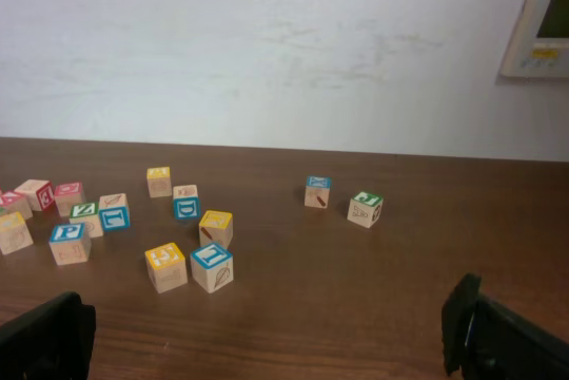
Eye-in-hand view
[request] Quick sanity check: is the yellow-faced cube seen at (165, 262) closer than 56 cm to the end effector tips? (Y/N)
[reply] Y.
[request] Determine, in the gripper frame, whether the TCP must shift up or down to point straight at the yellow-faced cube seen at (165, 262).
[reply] Down.
